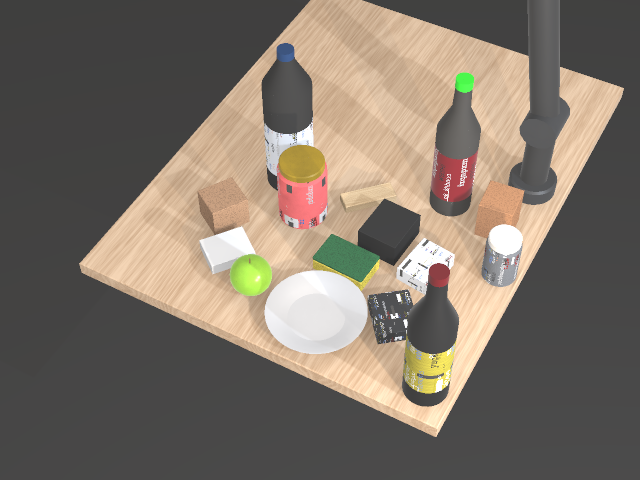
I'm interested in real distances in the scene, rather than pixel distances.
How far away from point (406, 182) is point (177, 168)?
435mm

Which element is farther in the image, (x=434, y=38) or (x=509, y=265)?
(x=434, y=38)

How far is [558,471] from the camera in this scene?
2676 mm

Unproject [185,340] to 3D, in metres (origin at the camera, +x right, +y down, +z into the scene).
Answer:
(-0.357, 0.267, 2.932)

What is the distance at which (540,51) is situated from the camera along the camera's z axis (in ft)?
5.87

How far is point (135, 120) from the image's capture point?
346.9 cm

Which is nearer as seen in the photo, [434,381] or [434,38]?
[434,381]

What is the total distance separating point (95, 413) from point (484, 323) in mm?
1291

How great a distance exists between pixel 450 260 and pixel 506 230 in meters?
0.12

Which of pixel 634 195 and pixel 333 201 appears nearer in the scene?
pixel 333 201

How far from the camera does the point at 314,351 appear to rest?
1806mm

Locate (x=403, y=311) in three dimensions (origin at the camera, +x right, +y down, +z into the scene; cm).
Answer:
(14.0, 12.0, 184.5)

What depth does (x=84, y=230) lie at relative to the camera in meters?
3.18

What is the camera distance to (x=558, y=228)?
3170mm

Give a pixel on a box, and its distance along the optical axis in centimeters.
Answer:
(390, 315), 184.0 centimeters

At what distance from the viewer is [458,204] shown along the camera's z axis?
6.536 ft

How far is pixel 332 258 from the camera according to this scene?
1914 mm

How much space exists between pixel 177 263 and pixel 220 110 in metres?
0.39
